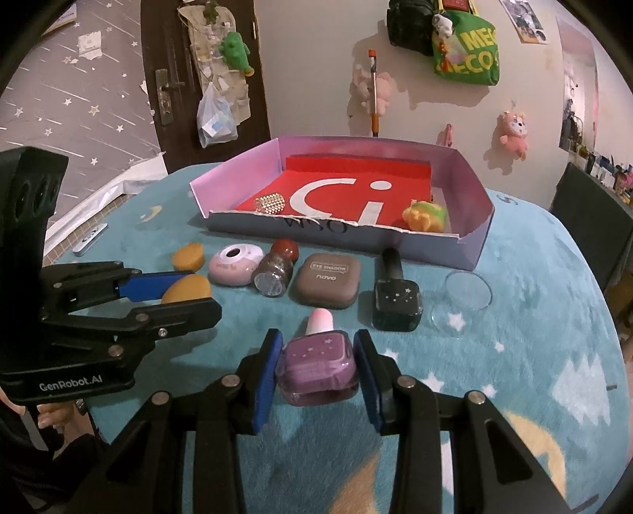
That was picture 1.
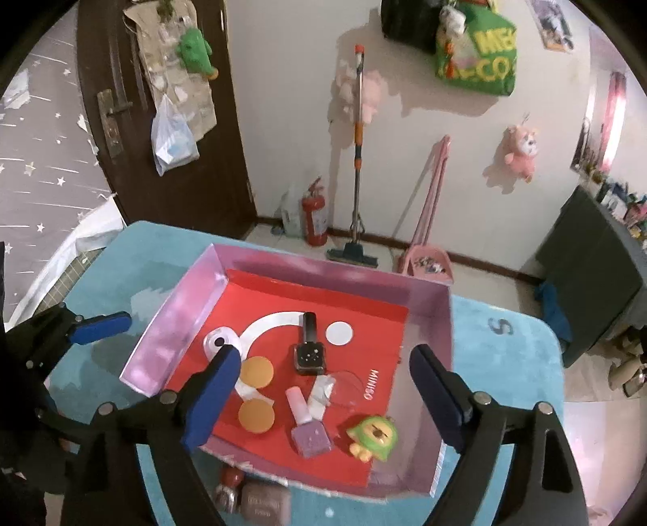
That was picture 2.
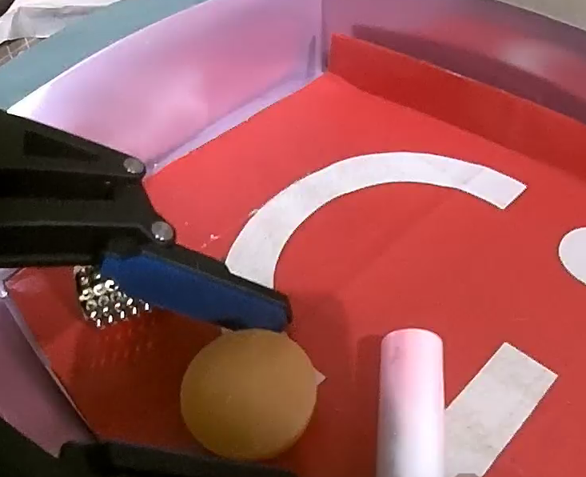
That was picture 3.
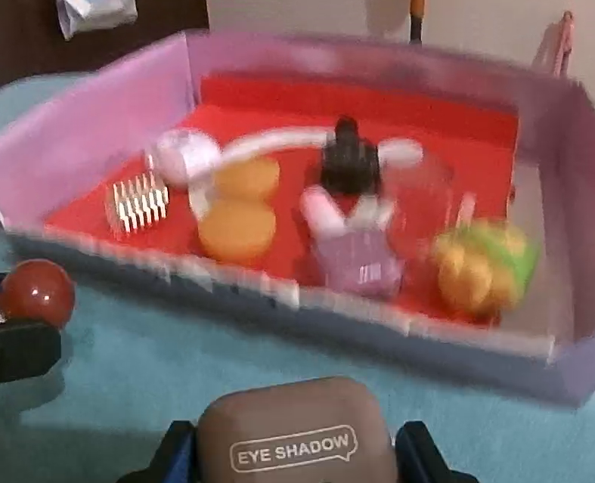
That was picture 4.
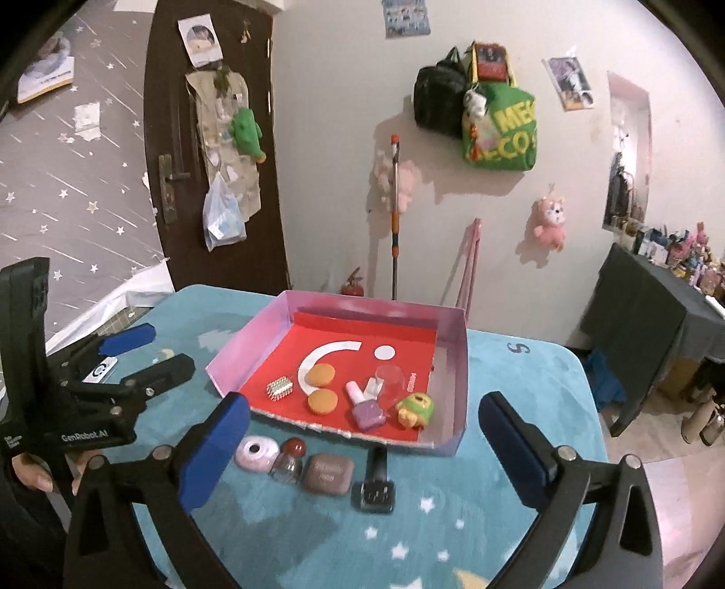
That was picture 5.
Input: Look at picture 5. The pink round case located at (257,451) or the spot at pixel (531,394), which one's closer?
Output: the pink round case located at (257,451)
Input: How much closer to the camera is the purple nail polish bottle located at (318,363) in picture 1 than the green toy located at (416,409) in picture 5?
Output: 202 mm
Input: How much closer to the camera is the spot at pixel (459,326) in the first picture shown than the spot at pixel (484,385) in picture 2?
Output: 80 mm
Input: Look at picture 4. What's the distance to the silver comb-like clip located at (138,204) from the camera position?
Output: about 234 mm
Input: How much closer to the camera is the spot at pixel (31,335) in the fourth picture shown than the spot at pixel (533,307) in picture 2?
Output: 989 mm
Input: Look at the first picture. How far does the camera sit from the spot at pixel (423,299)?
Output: about 179 mm
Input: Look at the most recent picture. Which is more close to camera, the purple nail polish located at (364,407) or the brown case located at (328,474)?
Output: the brown case
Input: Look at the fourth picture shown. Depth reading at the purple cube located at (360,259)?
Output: about 194 mm
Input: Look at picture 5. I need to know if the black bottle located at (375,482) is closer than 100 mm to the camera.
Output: nope
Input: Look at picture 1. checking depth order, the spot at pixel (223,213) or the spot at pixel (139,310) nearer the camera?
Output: the spot at pixel (139,310)
